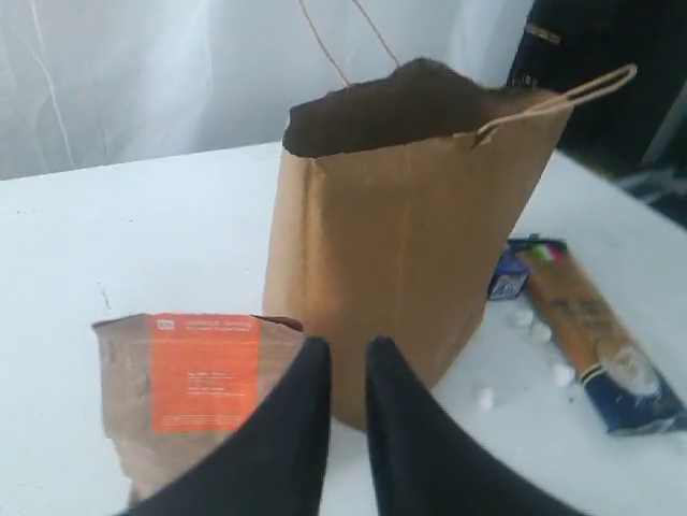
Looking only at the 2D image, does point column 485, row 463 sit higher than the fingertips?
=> no
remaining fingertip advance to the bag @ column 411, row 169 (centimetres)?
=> around 22.7 cm
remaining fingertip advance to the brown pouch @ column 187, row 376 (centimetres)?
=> around 17.6 cm
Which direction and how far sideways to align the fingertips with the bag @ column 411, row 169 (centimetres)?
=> right 4.2 cm
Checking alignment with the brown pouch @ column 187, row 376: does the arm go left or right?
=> left
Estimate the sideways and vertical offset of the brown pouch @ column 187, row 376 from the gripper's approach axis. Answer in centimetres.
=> left 9.8 cm and down 12.6 cm
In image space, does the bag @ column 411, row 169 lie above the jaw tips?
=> yes
